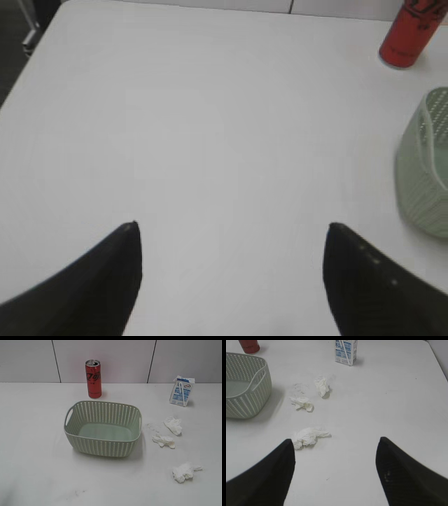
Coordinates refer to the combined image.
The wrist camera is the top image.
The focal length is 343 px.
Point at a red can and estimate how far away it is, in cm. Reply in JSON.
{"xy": [411, 31], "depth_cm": 50.3}
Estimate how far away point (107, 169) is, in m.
0.400
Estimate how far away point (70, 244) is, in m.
0.351
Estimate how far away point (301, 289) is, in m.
0.350
